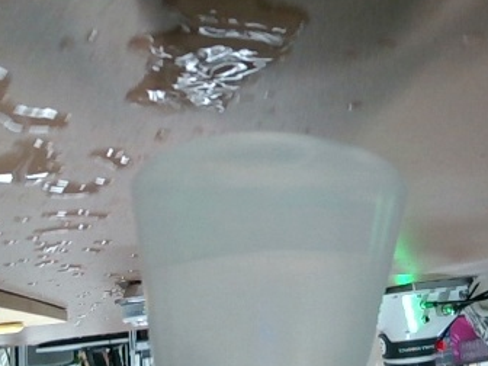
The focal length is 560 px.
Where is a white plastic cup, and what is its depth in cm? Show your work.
Position in the image: (269, 228)
Endpoints: (150, 337), (371, 337)
Apparent size = 371 - 150 = 221 px
Actual size: about 5.0 cm
Distance from the camera = focal length * actual size / apparent size = 560 * 5.0 / 221 = 12.7 cm
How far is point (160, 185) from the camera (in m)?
0.124
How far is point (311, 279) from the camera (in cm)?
12.1
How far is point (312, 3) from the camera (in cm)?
12.9
